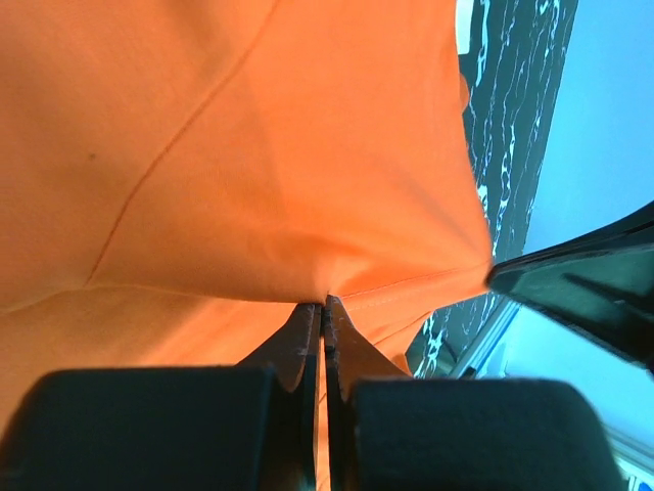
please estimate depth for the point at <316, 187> 152 millimeters
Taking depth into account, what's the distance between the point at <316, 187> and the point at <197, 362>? 80 millimeters
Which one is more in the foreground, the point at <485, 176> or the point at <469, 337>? the point at <485, 176>
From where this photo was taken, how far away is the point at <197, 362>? 150 millimeters
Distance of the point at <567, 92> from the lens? 447 millimeters
